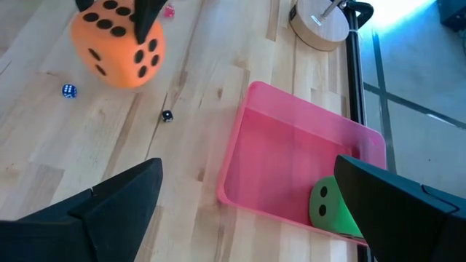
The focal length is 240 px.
Q1. To keep clear of the orange die near x=117, y=35, which way should the gripper head, left or right, from the camera's view?
A1. Right.

Q2. Interpolating halfway from the green die near x=330, y=215 toward the orange die near x=117, y=35, is the new point to the left or right of where you started?
A2. Left.

Q3. If pixels are streamed from the bottom row upward, does the orange die near x=117, y=35 arrive after the green die near x=330, y=215?
A3. Yes.

Q4. Compared with the spot now at the image centre, does the green die near x=330, y=215 slip out of the picture earlier or later when the camera turns right?
A4. Later.

